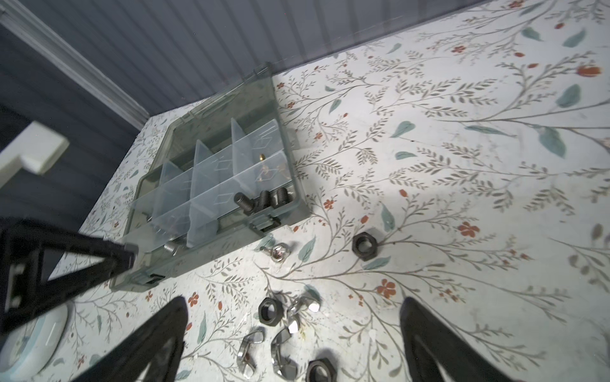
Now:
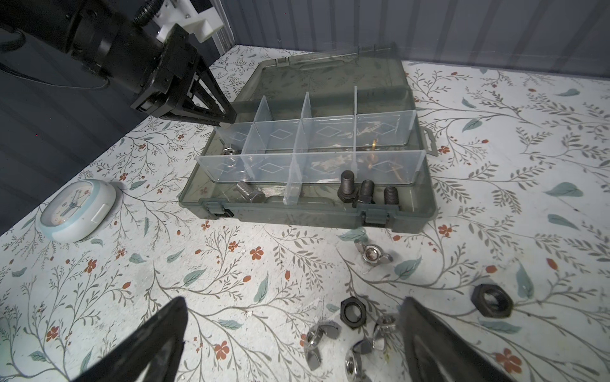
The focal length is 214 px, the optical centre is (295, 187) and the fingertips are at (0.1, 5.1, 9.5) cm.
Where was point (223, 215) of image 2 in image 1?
[156, 279]
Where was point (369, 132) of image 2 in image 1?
[254, 150]
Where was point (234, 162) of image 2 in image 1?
[157, 227]
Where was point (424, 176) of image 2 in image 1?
[293, 170]
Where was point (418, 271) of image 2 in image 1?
[315, 248]
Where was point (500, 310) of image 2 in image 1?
[371, 250]
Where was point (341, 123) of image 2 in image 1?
[228, 154]
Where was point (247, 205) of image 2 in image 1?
[171, 260]
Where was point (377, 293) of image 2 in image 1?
[288, 283]
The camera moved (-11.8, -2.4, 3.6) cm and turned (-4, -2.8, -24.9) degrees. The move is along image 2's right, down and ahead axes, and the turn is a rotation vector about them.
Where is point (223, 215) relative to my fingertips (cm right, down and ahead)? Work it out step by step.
Same point in image 1: (156, 279)
Lens distortion: small
With the camera's turn undone = (156, 279) rotated by (4, 2.8, 24.9) degrees = (151, 199)
Parallax in x = 151 - 223 = -72 px
Pixels from centre = 151 - 295 = -144 px
Depth = (focal length · move right - pixels from centre · move ahead) / parallax = (214 · (-11.8) - (-144) · 3.6) / (-72) = (-2525.2 - (-518.4)) / (-72) = -2006.8 / (-72) = 27.9 cm
Right of the camera ≈ -9.3 cm
Down from the camera ≈ 3.4 cm
From the fingertips = (right, down, depth) - fingertips = (-9.3, 3.4, 27.9) - (0.1, 5.1, 9.5) = (-9.4, -1.7, 18.4) cm
Between the fingers? no
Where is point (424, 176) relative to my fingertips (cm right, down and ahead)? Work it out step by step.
Same point in image 1: (293, 170)
Lens distortion: small
With the camera's turn undone = (293, 170) rotated by (4, 2.8, 24.9) degrees = (314, 158)
Parallax in x = 314 - 424 = -110 px
Pixels from centre = 314 - 295 = 19 px
Depth = (focal length · move right - pixels from centre · move ahead) / parallax = (214 · (-11.8) - 19 · 3.6) / (-110) = (-2525.2 - 68.4) / (-110) = -2593.6 / (-110) = 23.6 cm
Right of the camera = (x - centre x) · depth / focal length = (424 - 295) · 23.6 / 214 = 14.2 cm
Down from the camera = (y - centre y) · depth / focal length = (176 - 187) · 23.6 / 214 = -1.2 cm
From the fingertips = (right, down, depth) - fingertips = (14.2, -1.2, 23.6) - (0.1, 5.1, 9.5) = (14.1, -6.3, 14.1) cm
Between the fingers? no
